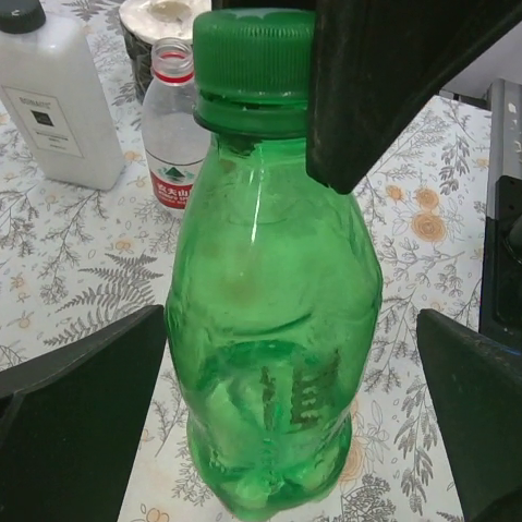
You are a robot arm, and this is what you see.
In the camera's image, would moving the small green bottle at (272,307) straight to the left head it toward the opaque white bottle at (35,57)?
A: no
B: yes
-> B
Suppose you list the objects from nearest to farthest relative to the camera. Is the opaque white bottle at (35,57) listed later than the small green bottle at (272,307)?
A: yes
B: no
-> A
If the camera were pointing due north, would the opaque white bottle at (35,57) be west or east of the small green bottle at (272,307)?
A: west
B: east
-> A
If the camera's near clipping plane were pushed steadily outward, which of the small green bottle at (272,307) or the opaque white bottle at (35,57) would get clipped first?
A: the opaque white bottle
B: the small green bottle
-> B
